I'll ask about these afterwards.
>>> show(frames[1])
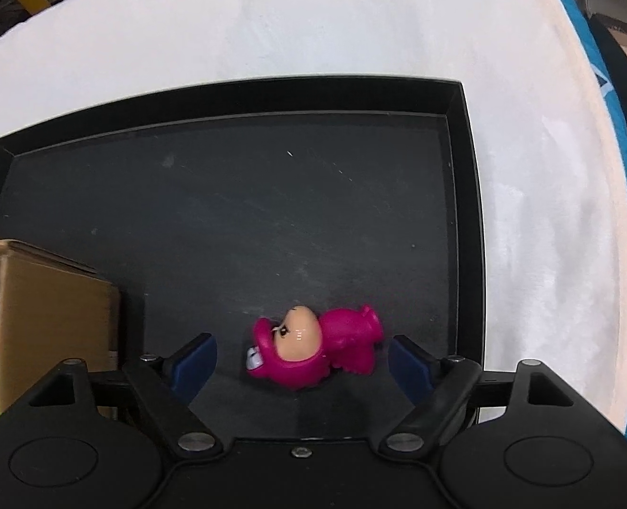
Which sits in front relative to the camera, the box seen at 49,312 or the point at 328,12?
the box seen at 49,312
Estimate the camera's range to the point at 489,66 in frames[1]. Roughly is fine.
0.21 m
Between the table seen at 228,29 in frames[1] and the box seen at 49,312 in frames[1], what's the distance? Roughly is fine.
0.26 m
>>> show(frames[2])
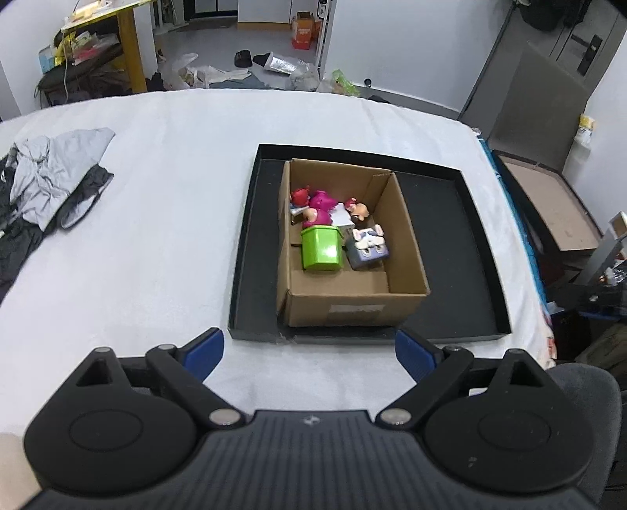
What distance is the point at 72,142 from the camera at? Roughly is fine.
0.47 m
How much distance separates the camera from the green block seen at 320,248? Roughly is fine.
0.36 m
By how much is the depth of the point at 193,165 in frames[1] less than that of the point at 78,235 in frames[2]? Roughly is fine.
0.18 m
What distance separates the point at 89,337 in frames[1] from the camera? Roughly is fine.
0.16 m
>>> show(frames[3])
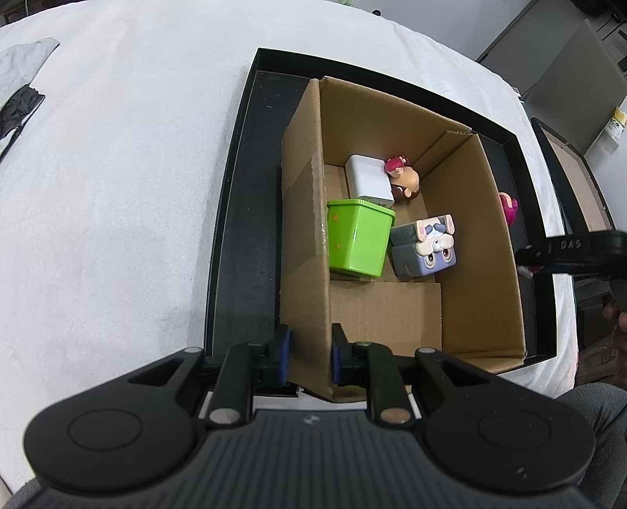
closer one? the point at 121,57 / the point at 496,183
the point at 121,57
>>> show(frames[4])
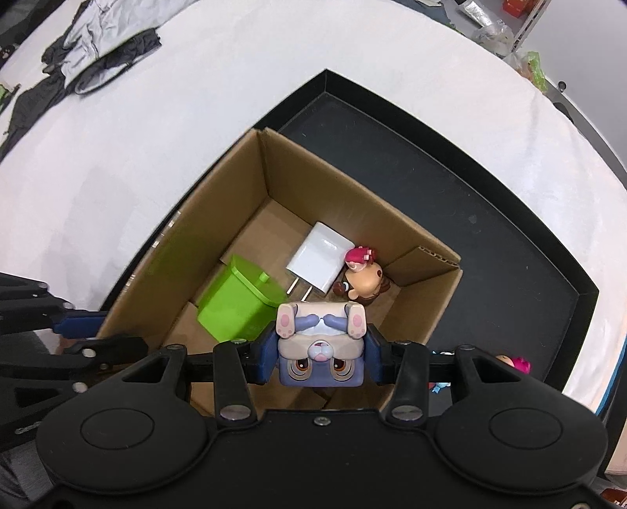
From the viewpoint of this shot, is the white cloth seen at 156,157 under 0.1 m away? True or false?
false
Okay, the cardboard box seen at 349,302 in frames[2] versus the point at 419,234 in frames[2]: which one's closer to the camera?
the cardboard box seen at 349,302 in frames[2]
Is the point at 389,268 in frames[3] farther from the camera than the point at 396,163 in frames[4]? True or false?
false
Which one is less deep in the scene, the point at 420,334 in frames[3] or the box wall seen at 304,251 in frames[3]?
the box wall seen at 304,251 in frames[3]
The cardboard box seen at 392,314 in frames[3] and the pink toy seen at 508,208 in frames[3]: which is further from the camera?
the pink toy
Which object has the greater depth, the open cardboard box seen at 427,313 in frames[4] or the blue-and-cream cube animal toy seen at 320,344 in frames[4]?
the open cardboard box
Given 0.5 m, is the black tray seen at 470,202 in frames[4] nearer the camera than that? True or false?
true
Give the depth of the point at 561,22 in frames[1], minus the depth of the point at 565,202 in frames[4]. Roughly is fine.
-0.08 m
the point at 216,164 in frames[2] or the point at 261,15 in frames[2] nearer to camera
the point at 216,164 in frames[2]
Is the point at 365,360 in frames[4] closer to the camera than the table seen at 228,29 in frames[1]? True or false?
true
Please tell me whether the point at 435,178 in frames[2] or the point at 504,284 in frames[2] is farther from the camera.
the point at 435,178 in frames[2]
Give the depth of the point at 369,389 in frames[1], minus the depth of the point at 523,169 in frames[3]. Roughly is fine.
-0.17 m
